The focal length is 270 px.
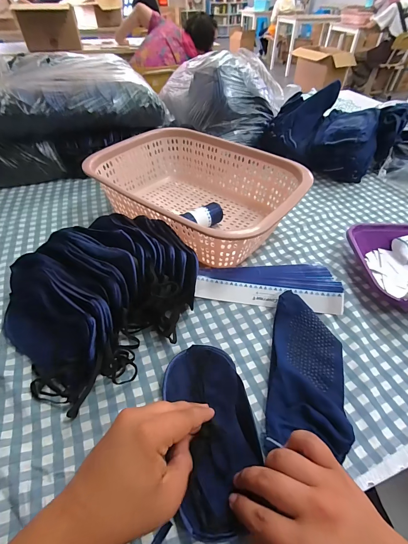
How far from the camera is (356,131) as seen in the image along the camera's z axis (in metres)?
0.595

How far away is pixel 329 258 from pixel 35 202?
0.622 meters

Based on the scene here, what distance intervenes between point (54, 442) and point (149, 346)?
5.44 inches

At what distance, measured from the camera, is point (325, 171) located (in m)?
0.669

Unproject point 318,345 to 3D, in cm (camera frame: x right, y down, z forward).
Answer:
(14.9, 9.6, 35.5)

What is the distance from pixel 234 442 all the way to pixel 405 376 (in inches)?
9.02

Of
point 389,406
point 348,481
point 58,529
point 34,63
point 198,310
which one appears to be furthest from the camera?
point 34,63

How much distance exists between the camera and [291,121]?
686 mm

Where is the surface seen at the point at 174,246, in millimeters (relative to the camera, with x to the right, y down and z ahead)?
(-41, -35, 378)

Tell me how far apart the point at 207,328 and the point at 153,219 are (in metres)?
0.198

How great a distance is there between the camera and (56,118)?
58.9 centimetres

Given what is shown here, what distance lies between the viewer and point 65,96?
0.586 m

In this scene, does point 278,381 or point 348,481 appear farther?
point 278,381

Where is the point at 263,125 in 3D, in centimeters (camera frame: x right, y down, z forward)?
(15.5, -38.3, 71.3)

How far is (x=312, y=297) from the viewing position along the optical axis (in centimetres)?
40.6

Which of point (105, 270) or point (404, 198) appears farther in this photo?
point (404, 198)

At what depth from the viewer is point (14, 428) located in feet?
0.973

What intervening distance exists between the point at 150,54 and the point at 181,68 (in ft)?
5.163

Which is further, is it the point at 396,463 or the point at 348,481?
the point at 396,463

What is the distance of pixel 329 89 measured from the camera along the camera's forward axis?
70.1 cm

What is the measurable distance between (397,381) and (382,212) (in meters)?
0.390

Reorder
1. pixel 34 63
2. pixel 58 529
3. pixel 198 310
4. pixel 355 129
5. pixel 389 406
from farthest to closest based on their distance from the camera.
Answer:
pixel 34 63 → pixel 355 129 → pixel 198 310 → pixel 389 406 → pixel 58 529

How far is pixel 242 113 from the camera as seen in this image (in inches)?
26.42
